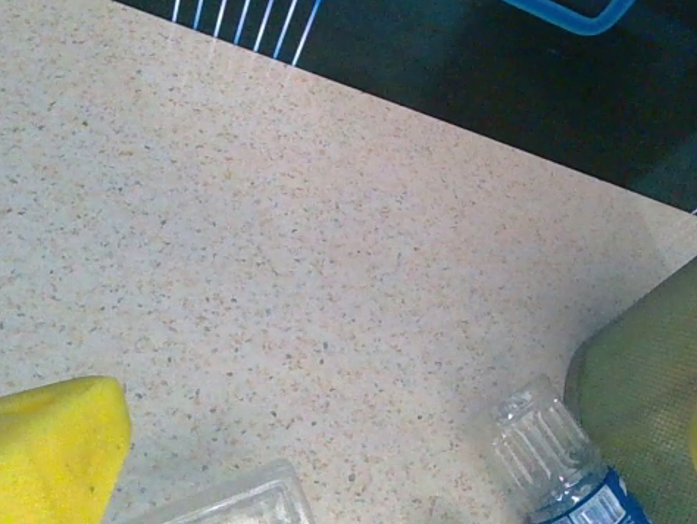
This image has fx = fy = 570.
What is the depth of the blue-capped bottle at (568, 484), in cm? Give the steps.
True size ~ 5.8 cm
Edge pixels: (527, 514), (601, 460)
Size in the image = sqrt((601 - 527)**2 + (514 - 460)**2) = 92 px
Depth = focal length * true size / size in the image = 570 * 5.8 / 92 = 35.9 cm
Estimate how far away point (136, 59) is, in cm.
46.0
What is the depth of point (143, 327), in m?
0.343
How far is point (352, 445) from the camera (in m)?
0.355
